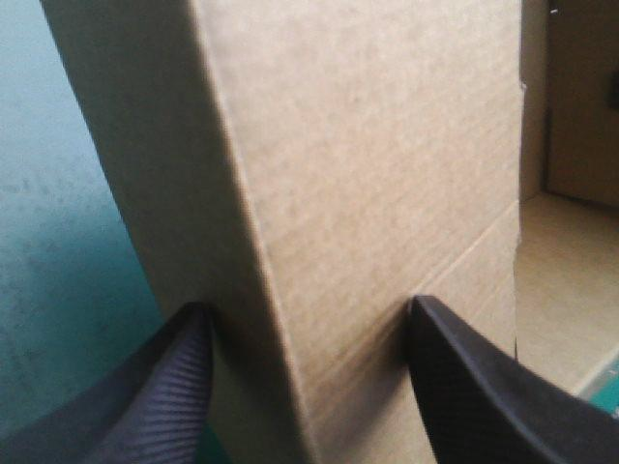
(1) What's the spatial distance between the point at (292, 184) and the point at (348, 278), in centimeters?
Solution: approx. 2.8 centimeters
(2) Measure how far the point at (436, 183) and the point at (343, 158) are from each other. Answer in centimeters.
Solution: approx. 3.9 centimeters
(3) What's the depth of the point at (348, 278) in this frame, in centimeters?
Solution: approx. 10.2 centimeters
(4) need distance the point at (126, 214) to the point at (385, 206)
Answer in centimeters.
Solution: approx. 8.9 centimeters
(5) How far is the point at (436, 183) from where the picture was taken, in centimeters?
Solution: approx. 12.3 centimeters
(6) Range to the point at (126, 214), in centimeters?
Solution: approx. 15.4 centimeters
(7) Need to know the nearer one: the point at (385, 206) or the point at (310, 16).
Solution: the point at (310, 16)
